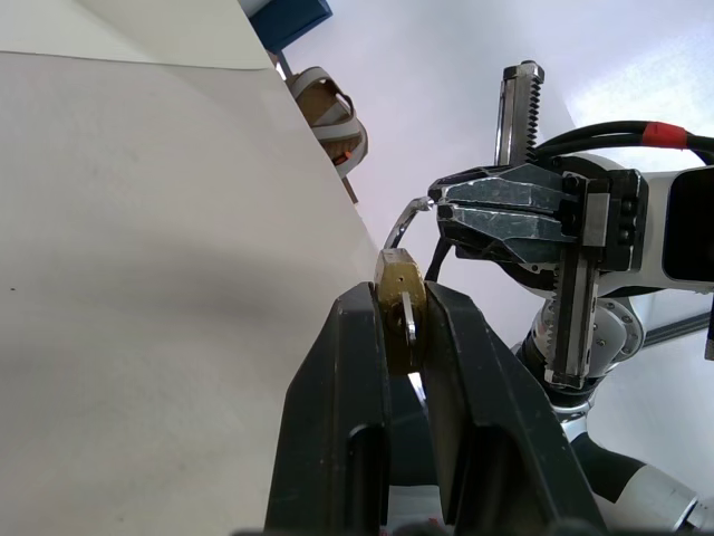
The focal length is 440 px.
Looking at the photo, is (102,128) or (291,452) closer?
(291,452)

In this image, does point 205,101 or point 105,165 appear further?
point 205,101

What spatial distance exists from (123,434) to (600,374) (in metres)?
0.305

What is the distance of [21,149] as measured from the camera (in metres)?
0.228

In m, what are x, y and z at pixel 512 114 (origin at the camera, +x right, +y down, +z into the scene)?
(0.059, -0.060, 0.167)

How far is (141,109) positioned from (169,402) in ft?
0.732

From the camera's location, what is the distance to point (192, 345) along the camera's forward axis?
10.70 inches

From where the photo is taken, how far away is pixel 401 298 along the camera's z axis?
0.306 feet

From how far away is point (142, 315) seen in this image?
249 mm

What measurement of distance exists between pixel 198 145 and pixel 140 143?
68 mm

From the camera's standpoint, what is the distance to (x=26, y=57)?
25.7 cm

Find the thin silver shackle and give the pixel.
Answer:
(404,219)

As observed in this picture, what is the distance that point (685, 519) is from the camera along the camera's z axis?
11.71 inches

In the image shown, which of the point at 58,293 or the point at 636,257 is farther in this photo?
the point at 58,293

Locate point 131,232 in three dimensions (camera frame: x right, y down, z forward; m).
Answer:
(-0.140, -0.024, 0.269)

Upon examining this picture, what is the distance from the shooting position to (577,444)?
1.183ft

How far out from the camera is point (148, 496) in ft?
0.676

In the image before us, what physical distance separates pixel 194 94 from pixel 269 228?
143 mm
